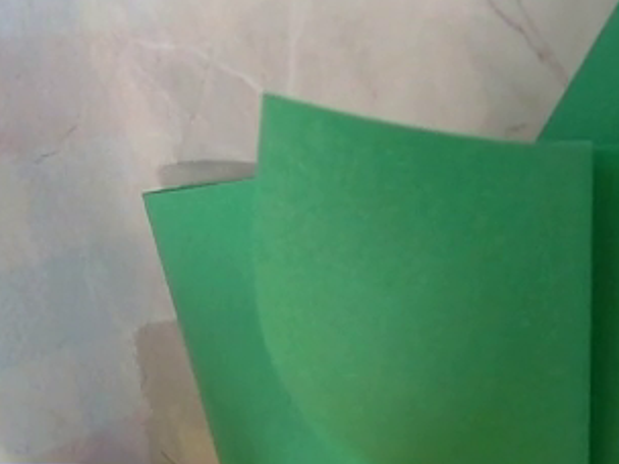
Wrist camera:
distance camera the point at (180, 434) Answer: 123 millimetres.
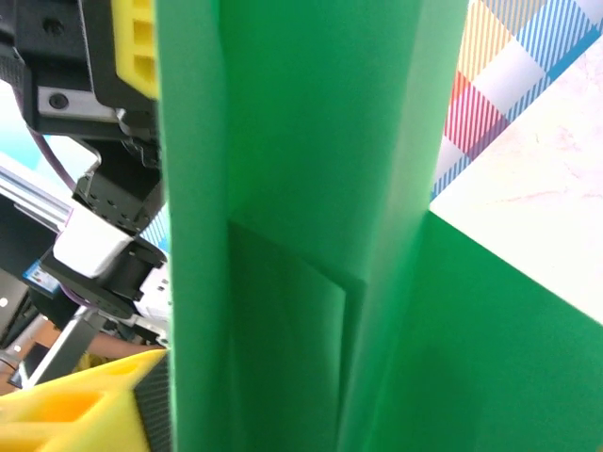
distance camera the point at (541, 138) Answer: 512 millimetres.
